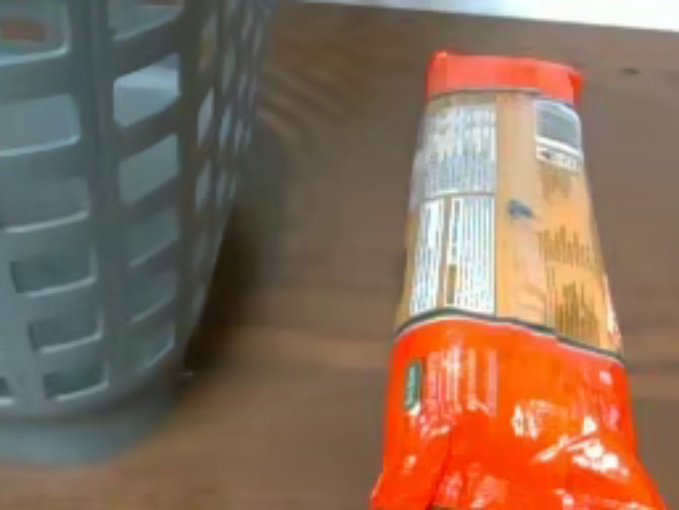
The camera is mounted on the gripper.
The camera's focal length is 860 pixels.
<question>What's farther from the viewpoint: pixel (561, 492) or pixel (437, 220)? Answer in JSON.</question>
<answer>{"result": "pixel (437, 220)"}</answer>
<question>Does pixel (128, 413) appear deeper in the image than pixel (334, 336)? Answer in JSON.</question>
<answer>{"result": false}</answer>
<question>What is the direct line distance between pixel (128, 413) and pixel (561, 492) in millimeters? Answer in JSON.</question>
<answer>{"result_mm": 146}</answer>
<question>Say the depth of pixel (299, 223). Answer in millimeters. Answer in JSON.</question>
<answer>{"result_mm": 403}</answer>
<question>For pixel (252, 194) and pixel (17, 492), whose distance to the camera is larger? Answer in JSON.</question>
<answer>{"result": "pixel (252, 194)"}</answer>
